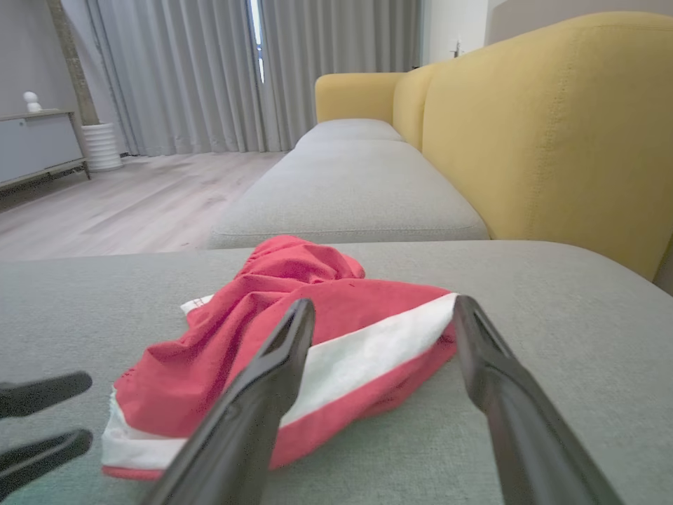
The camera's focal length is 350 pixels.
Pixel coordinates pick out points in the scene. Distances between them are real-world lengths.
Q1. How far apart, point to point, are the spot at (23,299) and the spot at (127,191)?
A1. 2.351 metres.

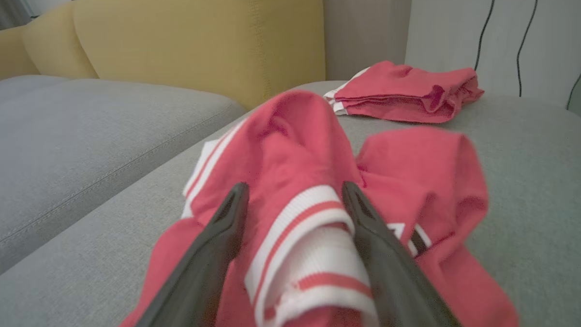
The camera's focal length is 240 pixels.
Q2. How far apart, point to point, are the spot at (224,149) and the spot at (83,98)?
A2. 0.870 metres.

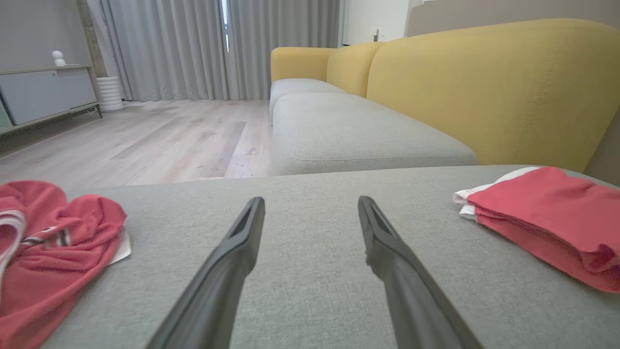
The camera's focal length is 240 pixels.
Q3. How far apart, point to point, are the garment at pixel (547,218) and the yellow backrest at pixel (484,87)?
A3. 0.638 metres.

